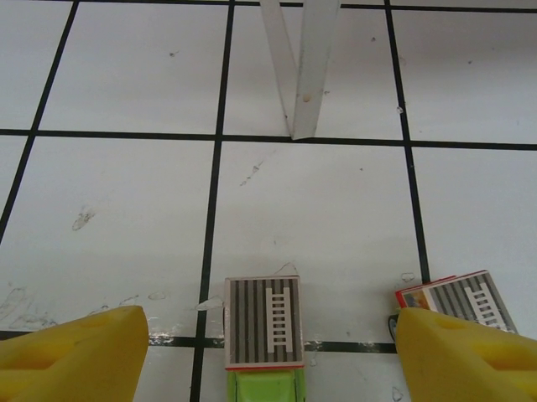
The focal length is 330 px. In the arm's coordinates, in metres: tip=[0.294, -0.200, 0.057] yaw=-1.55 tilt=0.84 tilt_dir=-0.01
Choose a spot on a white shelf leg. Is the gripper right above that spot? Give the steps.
White shelf leg: pixel (305, 75)
Spot straight below the gripper: (269, 325)
Gap right in the image ~ 0.014 m
Gap up in the image ~ 0.091 m
Image right, in the arm's axes = (cos(yaw), sin(yaw)) = (cos(-1.55), sin(-1.55)) = (0.021, -1.000)
Image up, in the arm's axes = (-sin(yaw), cos(yaw)) = (1.000, 0.021)
Move = gap right * image right + gap up * image up = 0.014 * (0.021, -1.000) + 0.091 * (1.000, 0.021) = (0.091, -0.012) m
Goal = tip + move = (0.294, -0.200) + (0.091, -0.012) = (0.385, -0.212) m
Distance to move = sqrt(0.091**2 + (-0.012)**2) = 0.092 m
Lined up (within 0.02 m)? 0.092 >= 0.02, so no
